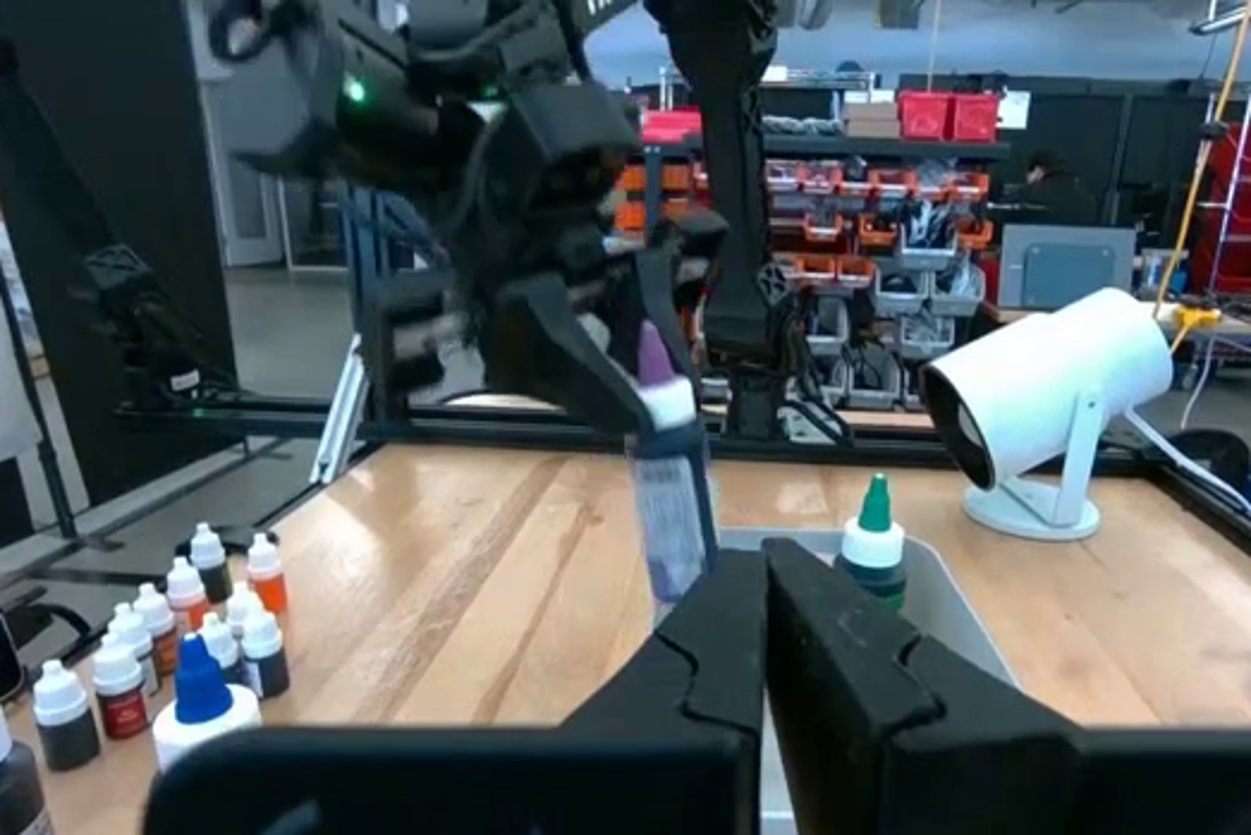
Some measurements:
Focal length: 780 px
width of the white cylinder seen at [1003, 384] in scene ... 0.08 m
measured depth of the tray seen at [938, 611] ... 0.35 m
the tray seen at [938, 611] → the white cap seen at [56, 690] length ... 0.39 m
the white cylinder seen at [1003, 384] z distance from camera ... 0.56 m
